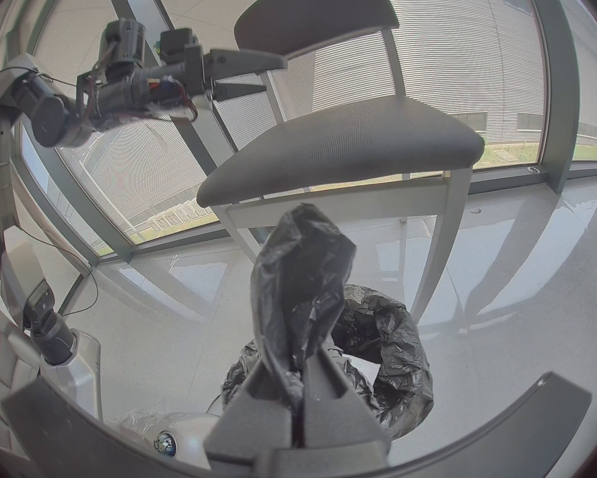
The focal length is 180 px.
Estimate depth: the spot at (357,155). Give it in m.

The estimated depth of the spot at (357,155) from the camera is 0.140 metres.

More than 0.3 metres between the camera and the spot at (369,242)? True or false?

True.

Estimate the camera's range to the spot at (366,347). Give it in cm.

From where the picture was taken, the spot at (366,347) is about 23.2 centimetres away.

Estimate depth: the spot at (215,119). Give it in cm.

In camera coordinates, the spot at (215,119) has a depth of 57.0 centimetres.

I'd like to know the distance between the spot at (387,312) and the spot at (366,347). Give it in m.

Taking depth into account, the spot at (387,312) and the spot at (366,347) are 0.059 metres apart.

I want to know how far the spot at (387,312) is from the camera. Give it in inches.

The estimated depth of the spot at (387,312) from the camera is 9.0 inches.

